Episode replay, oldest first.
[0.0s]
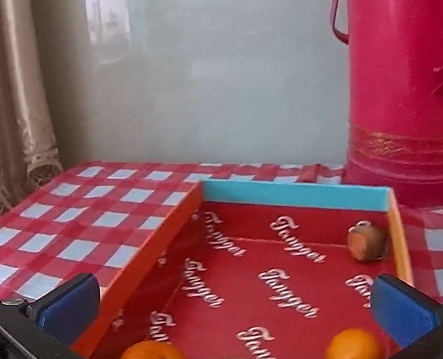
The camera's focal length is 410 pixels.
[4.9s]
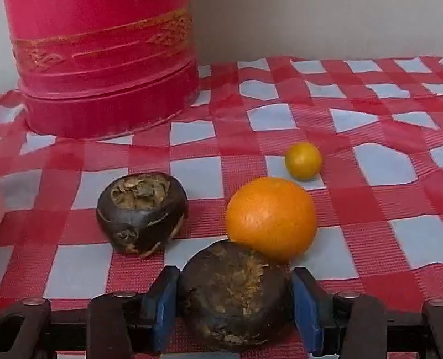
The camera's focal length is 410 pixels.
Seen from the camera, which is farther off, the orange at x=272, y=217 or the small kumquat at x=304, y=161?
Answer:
the small kumquat
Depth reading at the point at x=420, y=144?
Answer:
24.5 centimetres
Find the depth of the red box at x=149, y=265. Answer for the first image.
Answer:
27.5 centimetres
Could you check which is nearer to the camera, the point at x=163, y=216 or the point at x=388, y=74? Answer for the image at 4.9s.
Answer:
the point at x=163, y=216
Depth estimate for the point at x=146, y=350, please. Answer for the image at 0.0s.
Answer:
20.4 centimetres
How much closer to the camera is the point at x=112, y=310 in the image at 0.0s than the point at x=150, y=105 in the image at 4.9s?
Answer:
6.2 centimetres
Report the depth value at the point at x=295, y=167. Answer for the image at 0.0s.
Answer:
52.9 centimetres
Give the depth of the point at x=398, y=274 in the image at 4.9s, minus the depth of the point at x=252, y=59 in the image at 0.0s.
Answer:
-37.8 centimetres
